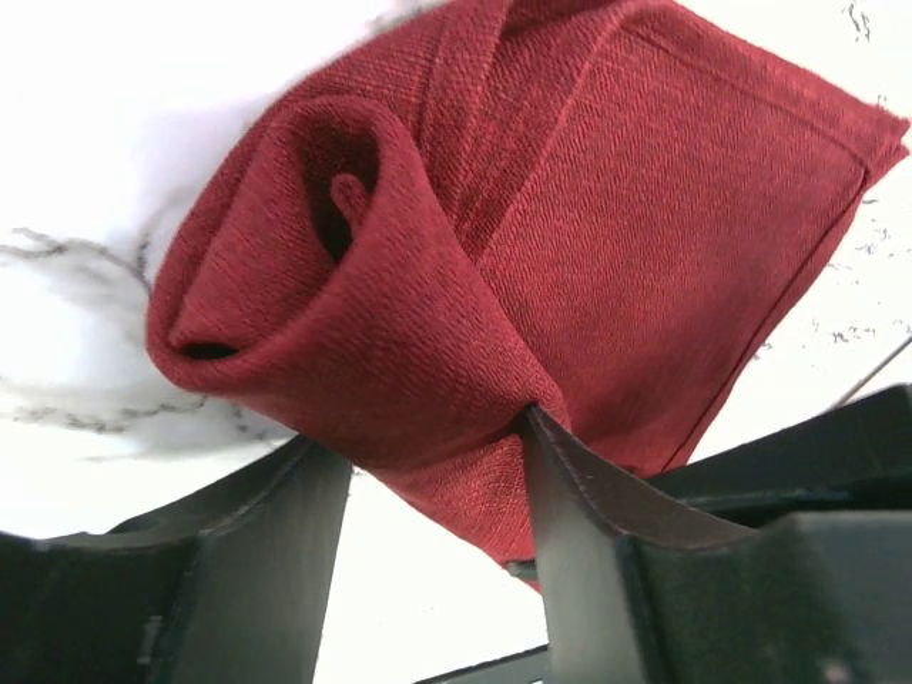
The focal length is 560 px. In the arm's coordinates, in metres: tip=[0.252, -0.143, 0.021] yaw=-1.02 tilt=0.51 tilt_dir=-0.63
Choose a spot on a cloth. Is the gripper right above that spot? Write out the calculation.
Cloth: at (565, 205)
Where the gripper would land: (435, 419)
Gap right in the image ≈ 0.040 m
Gap up in the image ≈ 0.049 m
Image right, in the arm's axes = (cos(yaw), sin(yaw)) = (cos(-1.02), sin(-1.02)) = (0.523, -0.852)
Image up, in the arm's axes = (-sin(yaw), cos(yaw)) = (0.852, 0.523)
Move = gap right * image right + gap up * image up = 0.040 * (0.523, -0.852) + 0.049 * (0.852, 0.523) = (0.063, -0.008) m
Goal = tip + move = (0.252, -0.143) + (0.063, -0.008) = (0.315, -0.151) m
Length of the move = sqrt(0.063^2 + (-0.008)^2) = 0.064 m
Lined up (within 0.02 m)? 0.064 >= 0.02, so no
